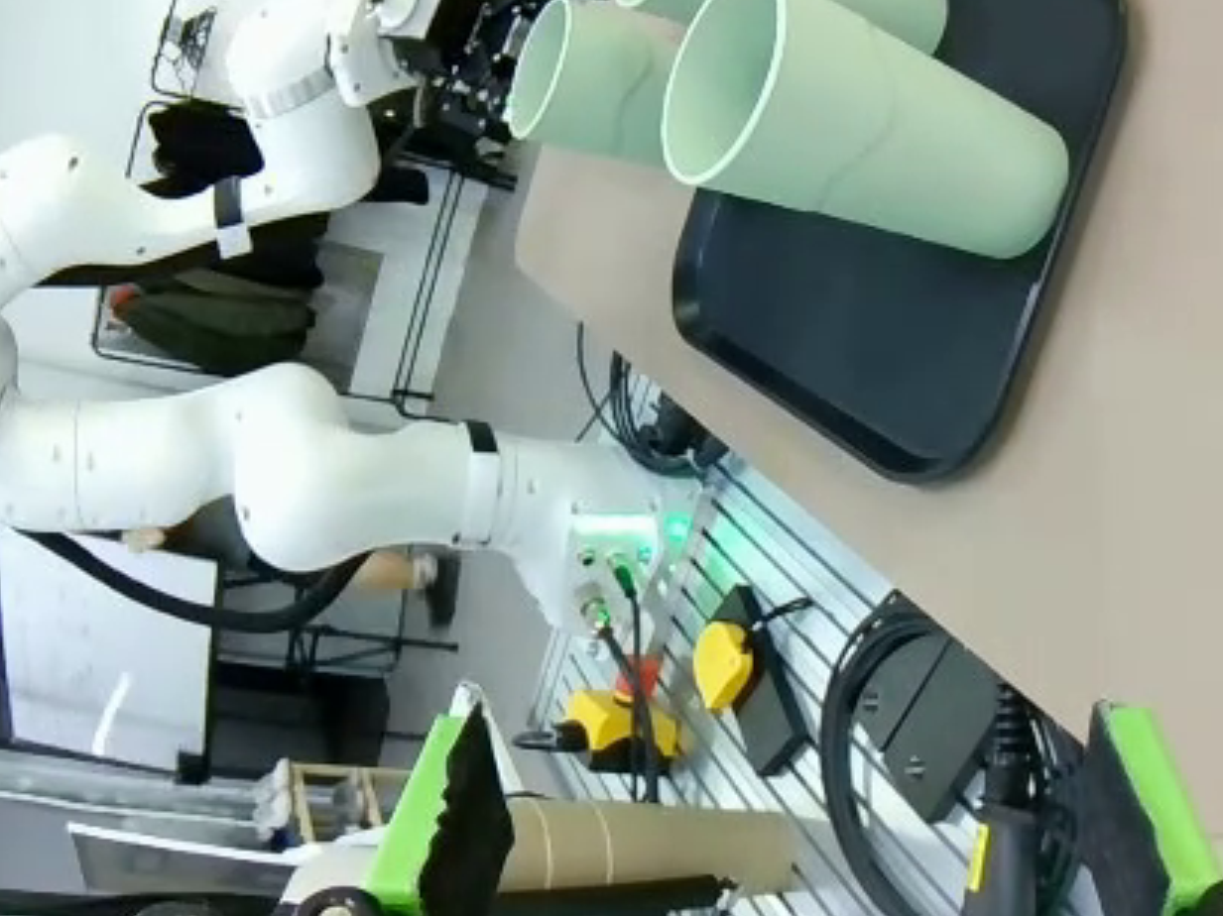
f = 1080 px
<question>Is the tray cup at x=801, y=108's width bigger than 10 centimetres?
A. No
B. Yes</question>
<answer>A. No</answer>
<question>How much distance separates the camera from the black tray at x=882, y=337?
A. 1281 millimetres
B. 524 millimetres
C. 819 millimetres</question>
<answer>B. 524 millimetres</answer>
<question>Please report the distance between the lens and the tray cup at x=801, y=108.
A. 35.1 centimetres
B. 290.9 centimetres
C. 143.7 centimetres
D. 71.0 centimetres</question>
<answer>A. 35.1 centimetres</answer>
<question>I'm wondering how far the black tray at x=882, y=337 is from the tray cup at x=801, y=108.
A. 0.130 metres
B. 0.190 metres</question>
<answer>B. 0.190 metres</answer>
